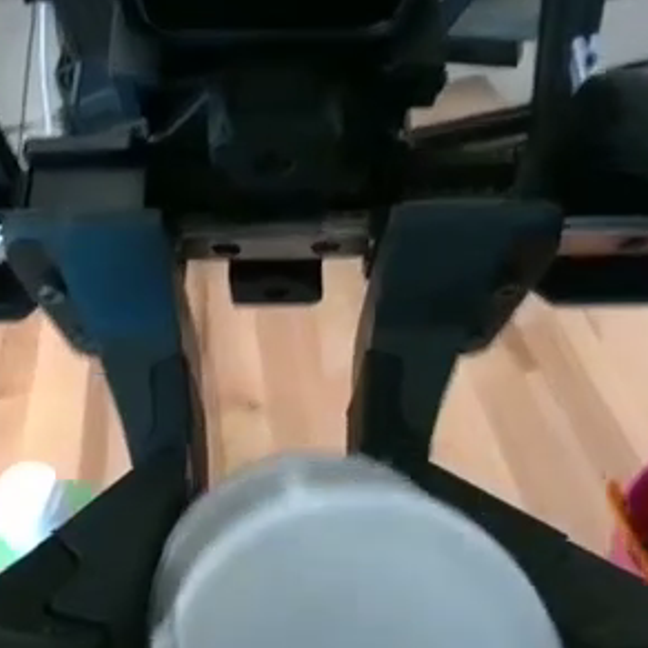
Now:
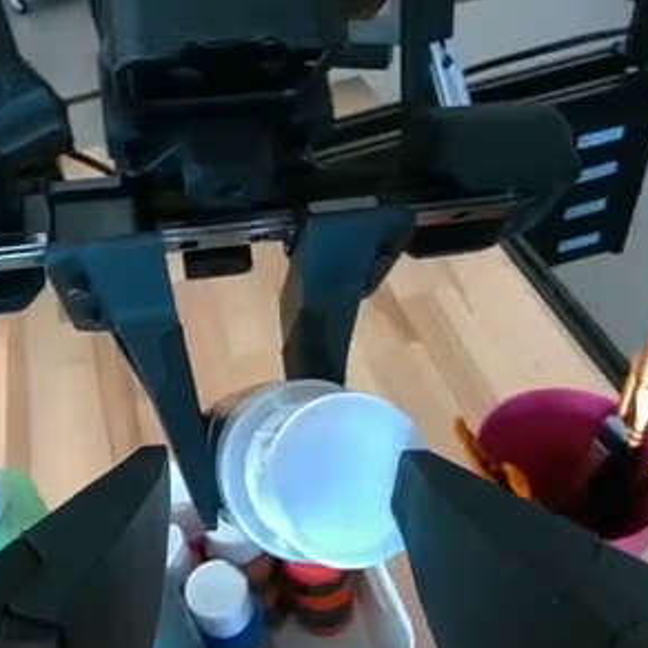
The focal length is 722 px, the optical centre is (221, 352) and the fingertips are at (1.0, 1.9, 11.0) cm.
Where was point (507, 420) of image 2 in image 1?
out of view
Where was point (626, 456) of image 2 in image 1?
out of view
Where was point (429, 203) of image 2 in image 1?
[584, 217]
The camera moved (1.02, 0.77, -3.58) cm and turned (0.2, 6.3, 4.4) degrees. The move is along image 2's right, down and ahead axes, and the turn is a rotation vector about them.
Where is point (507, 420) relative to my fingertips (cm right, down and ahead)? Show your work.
In image 1: out of view, so can't triangulate
Estimated depth ≈ 31.3 cm
Right of the camera = (x − centre x) × depth ÷ focal length = (507 − 221) × 31.3 ÷ 722 = 12.4 cm
Down from the camera = (y − centre y) × depth ÷ focal length = (420 − 352) × 31.3 ÷ 722 = 2.9 cm
From the fingertips = (right, down, depth) − fingertips = (12.4, 2.9, 31.3) − (1.0, 1.9, 11.0) = (11.4, 1.0, 20.3) cm
Between the fingers? no
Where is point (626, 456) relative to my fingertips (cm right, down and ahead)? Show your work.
In image 1: out of view, so can't triangulate
Estimated depth ≈ 29.5 cm
Right of the camera ≈ 16.7 cm
Down from the camera ≈ 4.3 cm
From the fingertips = (right, down, depth) − fingertips = (16.7, 4.3, 29.5) − (1.0, 1.9, 11.0) = (15.7, 2.4, 18.5) cm
Between the fingers? no
